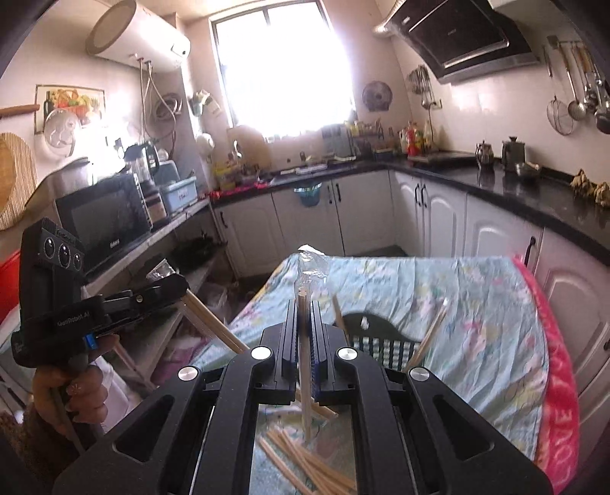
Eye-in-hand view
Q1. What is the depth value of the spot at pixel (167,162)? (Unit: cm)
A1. It's about 131.6 cm away.

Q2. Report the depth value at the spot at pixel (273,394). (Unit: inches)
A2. The camera is 2.6 in from the spot at pixel (273,394).

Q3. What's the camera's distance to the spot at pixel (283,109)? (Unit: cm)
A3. Estimated at 184.7 cm.

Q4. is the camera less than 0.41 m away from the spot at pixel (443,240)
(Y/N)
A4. N.

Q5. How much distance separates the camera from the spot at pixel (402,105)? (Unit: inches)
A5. 67.9 in, roughly.

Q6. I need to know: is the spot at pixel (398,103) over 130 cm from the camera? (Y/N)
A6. Y.

